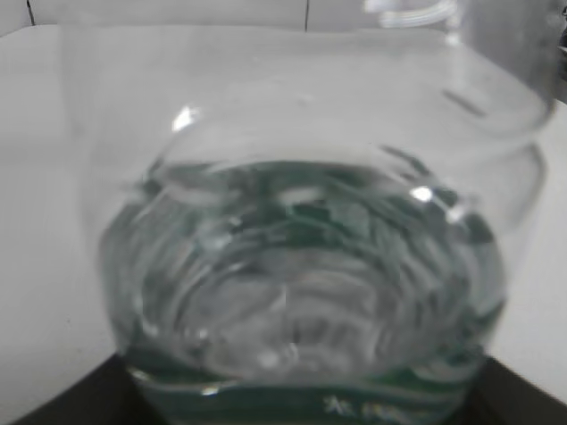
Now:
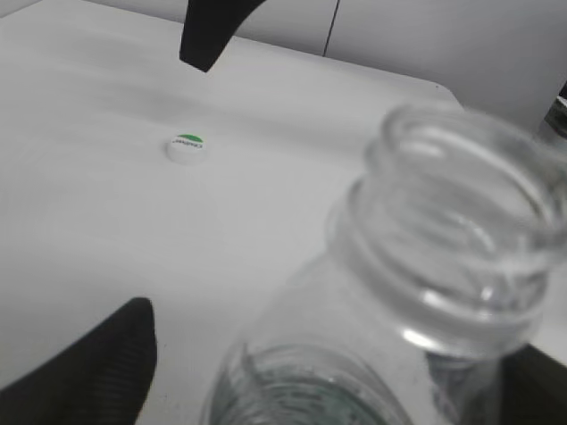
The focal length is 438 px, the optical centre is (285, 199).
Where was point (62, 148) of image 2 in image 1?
[39, 131]
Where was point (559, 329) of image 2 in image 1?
out of view
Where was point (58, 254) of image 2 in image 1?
[37, 218]
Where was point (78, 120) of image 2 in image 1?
[54, 108]
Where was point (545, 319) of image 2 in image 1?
out of view
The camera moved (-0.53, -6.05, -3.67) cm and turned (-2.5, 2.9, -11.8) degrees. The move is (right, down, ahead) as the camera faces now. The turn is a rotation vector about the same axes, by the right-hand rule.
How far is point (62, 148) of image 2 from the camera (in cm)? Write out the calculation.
Same point in image 1: (39, 131)
Lens distortion: small
Corrected for the turn = (39, 131) rotated by (2.5, -2.9, 11.8) degrees = (28, 56)
Parallax in y = 56 - 148 = -92 px
Pixels from centre = 56 - 199 = -143 px
Depth = (focal length · move down - pixels from centre · move ahead) / parallax = (438 · (-6.05) - (-143) · (-3.67)) / (-92) = (-2649.9 - 524.81) / (-92) = -3174.71 / (-92) = 34.5 cm
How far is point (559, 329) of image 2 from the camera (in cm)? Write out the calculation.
Same point in image 1: out of view, so can't triangulate
Depth ≈ 30.4 cm
